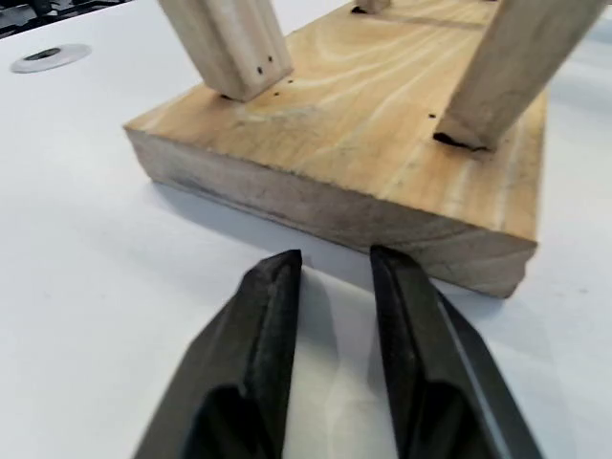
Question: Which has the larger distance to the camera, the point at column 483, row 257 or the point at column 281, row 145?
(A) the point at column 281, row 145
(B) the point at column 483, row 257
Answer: A

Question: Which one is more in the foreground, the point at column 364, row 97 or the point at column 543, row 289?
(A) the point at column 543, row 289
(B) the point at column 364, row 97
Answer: A

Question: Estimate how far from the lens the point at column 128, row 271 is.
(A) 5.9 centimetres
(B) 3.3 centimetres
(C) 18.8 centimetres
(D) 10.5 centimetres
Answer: D

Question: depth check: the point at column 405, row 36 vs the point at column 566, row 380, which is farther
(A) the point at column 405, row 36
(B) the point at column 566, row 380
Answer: A

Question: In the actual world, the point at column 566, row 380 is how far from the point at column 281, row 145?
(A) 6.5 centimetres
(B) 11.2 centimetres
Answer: B

